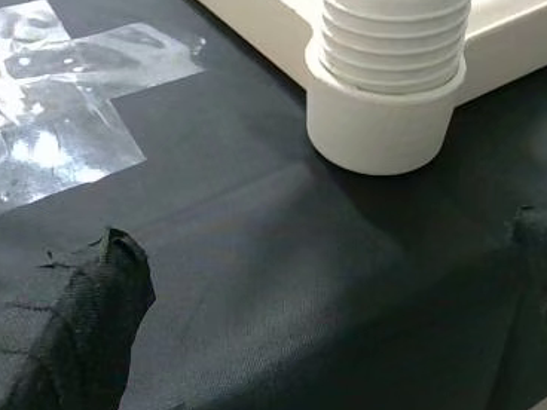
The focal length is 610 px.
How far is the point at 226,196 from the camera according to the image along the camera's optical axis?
0.201 m

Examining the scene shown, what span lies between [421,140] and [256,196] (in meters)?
0.056

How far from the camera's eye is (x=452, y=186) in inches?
7.82

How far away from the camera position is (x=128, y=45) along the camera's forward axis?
10.32 inches

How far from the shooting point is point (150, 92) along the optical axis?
9.42 inches

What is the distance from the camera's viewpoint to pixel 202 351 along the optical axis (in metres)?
0.161

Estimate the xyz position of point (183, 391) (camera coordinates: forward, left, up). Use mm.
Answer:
(152, 22, -46)

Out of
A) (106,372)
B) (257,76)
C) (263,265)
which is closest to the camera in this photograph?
(106,372)

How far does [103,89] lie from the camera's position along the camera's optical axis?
240mm

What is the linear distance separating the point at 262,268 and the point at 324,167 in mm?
48

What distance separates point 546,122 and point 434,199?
0.197ft

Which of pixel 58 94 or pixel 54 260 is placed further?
pixel 58 94

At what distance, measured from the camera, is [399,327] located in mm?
172

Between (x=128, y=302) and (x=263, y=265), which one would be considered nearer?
(x=128, y=302)

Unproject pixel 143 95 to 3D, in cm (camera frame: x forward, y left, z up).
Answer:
(23.8, 5.1, 4.3)

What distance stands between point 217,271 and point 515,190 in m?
0.099

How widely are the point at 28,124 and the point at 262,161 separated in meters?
0.087

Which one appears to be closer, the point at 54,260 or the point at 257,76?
the point at 54,260

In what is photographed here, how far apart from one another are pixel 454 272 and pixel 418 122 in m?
0.046

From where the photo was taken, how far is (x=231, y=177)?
20.8 cm

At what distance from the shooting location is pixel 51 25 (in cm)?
27.1

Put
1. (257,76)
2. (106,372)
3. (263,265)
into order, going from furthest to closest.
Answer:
(257,76) → (263,265) → (106,372)

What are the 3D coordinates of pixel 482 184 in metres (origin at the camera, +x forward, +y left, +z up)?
(0.198, -0.069, 0.007)
